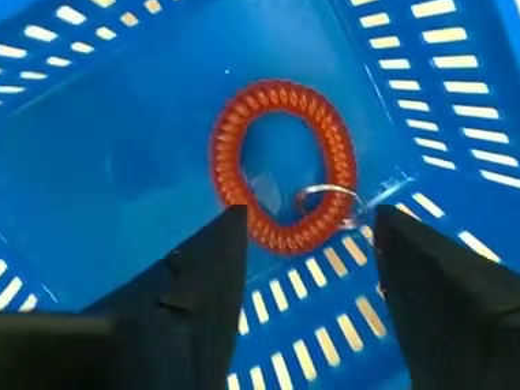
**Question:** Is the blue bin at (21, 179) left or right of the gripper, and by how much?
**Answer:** Left by 8.6 cm

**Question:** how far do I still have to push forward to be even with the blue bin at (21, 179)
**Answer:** 2.6 cm

